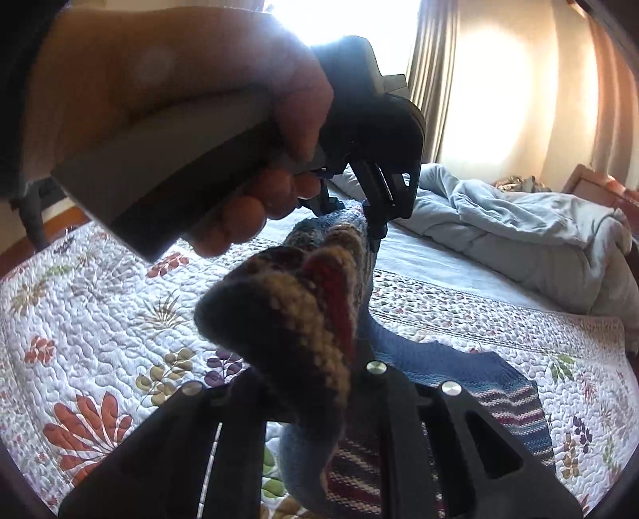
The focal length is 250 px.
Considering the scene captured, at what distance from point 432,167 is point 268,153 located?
1056 millimetres

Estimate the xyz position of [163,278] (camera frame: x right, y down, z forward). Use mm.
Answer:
(-294, 29, 389)

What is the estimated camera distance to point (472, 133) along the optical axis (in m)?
1.342

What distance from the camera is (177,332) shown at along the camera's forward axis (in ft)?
0.987

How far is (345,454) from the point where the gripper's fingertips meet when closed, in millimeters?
164

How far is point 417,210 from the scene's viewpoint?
30.00 inches

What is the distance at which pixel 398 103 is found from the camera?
101mm

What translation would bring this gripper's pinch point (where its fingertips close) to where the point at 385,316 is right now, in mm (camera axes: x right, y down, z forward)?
(112, 60, 286)

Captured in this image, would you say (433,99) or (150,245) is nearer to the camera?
(150,245)

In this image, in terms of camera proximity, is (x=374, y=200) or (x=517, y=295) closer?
(x=374, y=200)

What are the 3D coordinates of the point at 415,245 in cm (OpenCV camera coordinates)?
(28.4, -5.2, 70.8)

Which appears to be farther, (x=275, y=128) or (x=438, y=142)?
(x=438, y=142)

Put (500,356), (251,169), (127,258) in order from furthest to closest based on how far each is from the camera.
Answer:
(127,258) > (500,356) > (251,169)

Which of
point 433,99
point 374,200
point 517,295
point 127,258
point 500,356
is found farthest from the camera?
point 433,99

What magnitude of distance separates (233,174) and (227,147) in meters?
0.010

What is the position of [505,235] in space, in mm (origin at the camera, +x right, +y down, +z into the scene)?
(542, -78, 572)

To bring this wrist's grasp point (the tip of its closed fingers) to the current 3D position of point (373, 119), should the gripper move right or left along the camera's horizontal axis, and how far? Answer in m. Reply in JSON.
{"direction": "right", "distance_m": 0.024}

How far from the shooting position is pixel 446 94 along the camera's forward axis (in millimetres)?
1200

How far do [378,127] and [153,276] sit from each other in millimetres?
450

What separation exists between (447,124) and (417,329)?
5.242ft

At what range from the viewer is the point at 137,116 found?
39 mm

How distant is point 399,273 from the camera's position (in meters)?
0.559

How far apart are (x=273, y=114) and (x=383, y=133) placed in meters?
0.060

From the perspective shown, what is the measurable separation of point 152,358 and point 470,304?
1.938 feet

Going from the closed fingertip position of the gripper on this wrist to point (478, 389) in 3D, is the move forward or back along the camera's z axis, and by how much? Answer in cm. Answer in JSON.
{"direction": "forward", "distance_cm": 13.3}

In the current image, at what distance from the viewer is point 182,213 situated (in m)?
0.062

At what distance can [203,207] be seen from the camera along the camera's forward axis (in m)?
0.068
